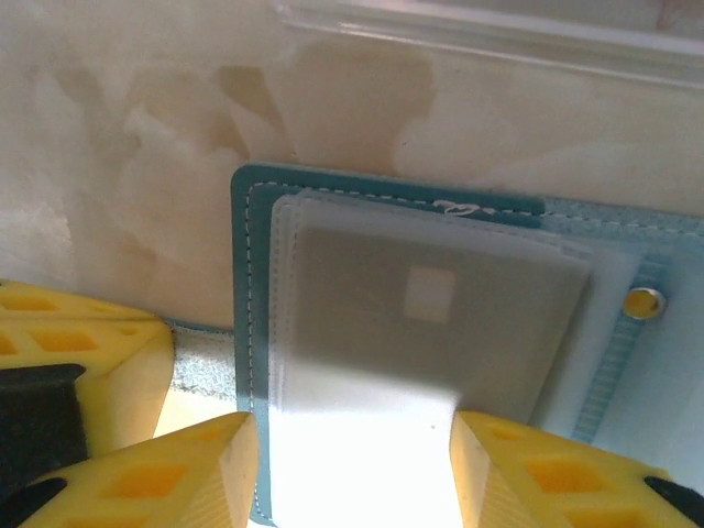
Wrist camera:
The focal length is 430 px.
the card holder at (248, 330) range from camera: 9.8 cm
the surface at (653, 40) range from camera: 6.4 cm
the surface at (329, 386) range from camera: 9.7 cm
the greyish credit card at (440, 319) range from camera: 8.5 cm
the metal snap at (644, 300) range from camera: 7.6 cm
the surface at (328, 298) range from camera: 8.9 cm
